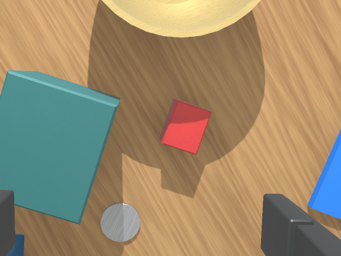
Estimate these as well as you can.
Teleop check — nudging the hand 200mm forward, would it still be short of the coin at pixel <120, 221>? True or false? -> False.
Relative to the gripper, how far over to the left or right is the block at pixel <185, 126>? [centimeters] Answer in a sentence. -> The horizontal offset in the image from the tool tip to the block at pixel <185, 126> is 2.5cm right.
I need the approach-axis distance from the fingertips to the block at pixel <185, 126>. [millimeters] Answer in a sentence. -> The axial distance from the jaws to the block at pixel <185, 126> is 53mm.
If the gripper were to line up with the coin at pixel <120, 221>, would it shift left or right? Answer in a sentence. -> The coin at pixel <120, 221> is positioned to the gripper's left.
